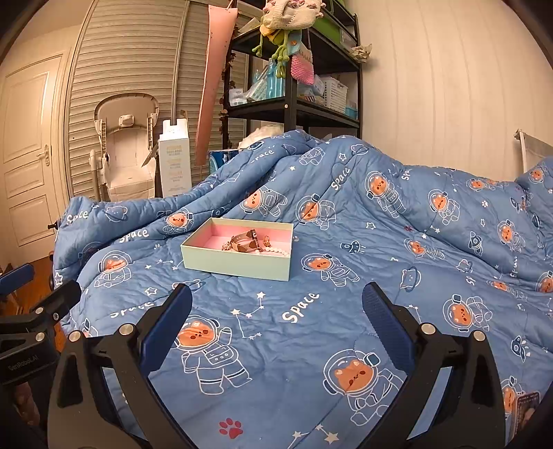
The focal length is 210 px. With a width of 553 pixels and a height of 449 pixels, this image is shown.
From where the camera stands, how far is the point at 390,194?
0.497m

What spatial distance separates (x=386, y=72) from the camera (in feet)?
3.390

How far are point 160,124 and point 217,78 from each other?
739 mm

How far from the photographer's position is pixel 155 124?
3.916 feet

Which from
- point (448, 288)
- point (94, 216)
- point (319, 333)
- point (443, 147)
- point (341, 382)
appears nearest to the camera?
point (341, 382)

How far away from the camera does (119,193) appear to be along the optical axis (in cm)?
103.1

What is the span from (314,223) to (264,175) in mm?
212

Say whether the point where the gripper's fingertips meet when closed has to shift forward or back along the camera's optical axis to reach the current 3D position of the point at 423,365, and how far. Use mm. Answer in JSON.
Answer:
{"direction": "back", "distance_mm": 86}

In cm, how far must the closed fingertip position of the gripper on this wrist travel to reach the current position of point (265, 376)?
13.8

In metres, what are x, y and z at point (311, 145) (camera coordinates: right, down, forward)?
(0.144, -0.312, 0.811)

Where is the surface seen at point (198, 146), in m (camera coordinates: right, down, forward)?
(-0.351, -0.342, 0.871)

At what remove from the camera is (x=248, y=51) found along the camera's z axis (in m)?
0.975

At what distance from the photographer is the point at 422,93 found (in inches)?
36.16

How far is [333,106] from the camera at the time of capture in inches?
41.78

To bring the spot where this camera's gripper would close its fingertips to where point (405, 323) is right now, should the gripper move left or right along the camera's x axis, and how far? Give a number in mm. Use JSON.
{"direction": "right", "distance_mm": 51}

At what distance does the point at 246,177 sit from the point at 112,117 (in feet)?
4.006

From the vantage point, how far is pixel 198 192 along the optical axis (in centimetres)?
56.6

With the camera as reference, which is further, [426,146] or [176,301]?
[426,146]

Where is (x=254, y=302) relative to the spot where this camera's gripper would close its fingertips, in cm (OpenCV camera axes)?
(-3.3, 8.4, 17.5)

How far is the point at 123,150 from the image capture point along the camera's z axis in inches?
44.30

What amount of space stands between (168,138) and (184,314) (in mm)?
723

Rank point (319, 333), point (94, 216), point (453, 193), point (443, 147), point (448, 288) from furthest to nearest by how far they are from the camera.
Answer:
point (443, 147)
point (453, 193)
point (94, 216)
point (448, 288)
point (319, 333)

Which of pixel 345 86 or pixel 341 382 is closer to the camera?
pixel 341 382

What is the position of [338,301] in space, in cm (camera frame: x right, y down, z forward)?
(9.7, 12.1, 30.3)

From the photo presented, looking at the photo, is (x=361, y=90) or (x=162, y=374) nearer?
(x=162, y=374)

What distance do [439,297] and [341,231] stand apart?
28.7cm

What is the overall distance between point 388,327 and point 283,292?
0.857 ft
